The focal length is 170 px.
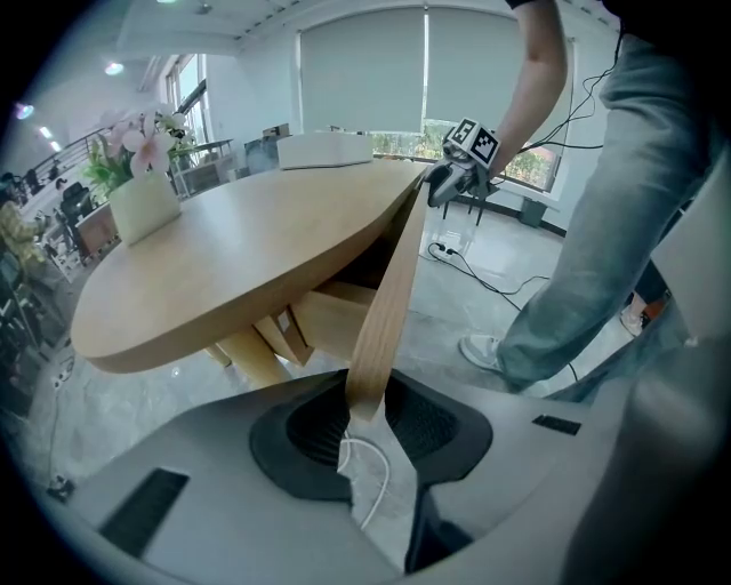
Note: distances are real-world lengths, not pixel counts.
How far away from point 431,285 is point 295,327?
2.308 ft

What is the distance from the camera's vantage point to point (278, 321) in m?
0.118

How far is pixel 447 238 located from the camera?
112.5 centimetres

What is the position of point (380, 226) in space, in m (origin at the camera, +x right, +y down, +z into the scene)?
(0.010, -0.044, 0.119)

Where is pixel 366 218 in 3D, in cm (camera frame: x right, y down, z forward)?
(0.0, -4.6, 10.8)

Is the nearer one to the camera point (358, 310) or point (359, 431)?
point (358, 310)

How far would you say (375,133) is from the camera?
1838 mm

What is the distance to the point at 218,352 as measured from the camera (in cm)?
43.4

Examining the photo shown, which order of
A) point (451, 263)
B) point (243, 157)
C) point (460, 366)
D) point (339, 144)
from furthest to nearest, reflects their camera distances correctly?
point (243, 157)
point (451, 263)
point (460, 366)
point (339, 144)

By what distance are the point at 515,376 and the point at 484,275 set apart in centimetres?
57.8

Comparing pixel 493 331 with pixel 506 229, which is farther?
pixel 506 229

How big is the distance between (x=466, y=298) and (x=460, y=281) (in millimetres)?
117

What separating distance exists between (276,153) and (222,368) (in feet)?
8.497

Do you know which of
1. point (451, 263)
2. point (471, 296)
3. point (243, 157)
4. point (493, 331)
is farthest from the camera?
point (243, 157)

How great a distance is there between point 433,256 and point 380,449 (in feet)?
2.913

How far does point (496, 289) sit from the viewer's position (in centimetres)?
72.7

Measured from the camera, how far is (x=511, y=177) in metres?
1.572

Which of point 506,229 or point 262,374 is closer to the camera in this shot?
point 262,374

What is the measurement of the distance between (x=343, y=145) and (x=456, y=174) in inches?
10.96

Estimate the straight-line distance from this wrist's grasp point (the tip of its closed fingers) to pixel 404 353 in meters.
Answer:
0.444

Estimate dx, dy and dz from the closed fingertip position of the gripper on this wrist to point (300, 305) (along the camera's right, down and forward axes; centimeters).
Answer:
(-5.8, -4.0, 1.7)

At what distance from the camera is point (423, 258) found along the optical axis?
910mm

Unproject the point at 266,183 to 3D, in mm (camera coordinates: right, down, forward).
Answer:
(-163, -172, 234)

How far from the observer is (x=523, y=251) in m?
1.042

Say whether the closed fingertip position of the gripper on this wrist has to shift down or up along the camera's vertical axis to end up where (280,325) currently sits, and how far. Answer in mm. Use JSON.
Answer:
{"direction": "up", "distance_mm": 26}

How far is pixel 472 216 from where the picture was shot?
1.525m

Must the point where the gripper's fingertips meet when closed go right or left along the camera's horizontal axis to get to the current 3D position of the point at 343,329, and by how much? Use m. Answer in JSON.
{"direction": "left", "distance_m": 0.026}
